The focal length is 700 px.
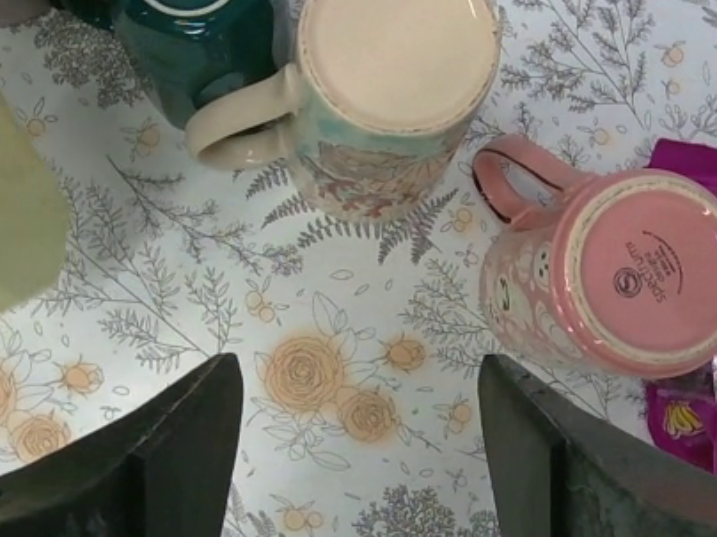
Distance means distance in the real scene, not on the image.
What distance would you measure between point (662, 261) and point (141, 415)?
23.4 centimetres

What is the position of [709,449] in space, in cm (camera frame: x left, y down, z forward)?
(-17.7, 9.1, 34.4)

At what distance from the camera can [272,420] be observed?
0.372m

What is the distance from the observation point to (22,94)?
37.7 centimetres

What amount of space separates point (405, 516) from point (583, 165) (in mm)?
221

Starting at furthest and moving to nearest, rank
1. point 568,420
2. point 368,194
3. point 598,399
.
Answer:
1. point 598,399
2. point 368,194
3. point 568,420

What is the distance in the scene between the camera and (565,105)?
40.1 centimetres

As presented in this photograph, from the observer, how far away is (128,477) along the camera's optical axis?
0.083m

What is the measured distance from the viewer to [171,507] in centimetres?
9.7

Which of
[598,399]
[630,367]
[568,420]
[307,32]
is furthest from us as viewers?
[598,399]

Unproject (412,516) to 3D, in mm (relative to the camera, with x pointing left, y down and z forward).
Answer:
(-29, 134, 372)

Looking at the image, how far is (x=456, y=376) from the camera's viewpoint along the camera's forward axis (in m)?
0.381

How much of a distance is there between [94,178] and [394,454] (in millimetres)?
221

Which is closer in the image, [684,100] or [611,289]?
[611,289]

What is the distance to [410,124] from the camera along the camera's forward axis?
0.250 meters

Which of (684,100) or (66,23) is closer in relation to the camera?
(66,23)

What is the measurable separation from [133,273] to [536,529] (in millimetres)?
311

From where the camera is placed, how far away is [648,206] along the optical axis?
0.278m

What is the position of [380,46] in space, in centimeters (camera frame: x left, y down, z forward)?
(-0.8, -8.0, 25.2)

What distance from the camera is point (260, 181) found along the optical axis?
38.3cm

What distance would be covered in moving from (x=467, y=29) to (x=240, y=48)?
3.87 inches

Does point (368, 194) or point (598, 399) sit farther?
point (598, 399)

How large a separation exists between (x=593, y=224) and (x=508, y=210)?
0.333 ft
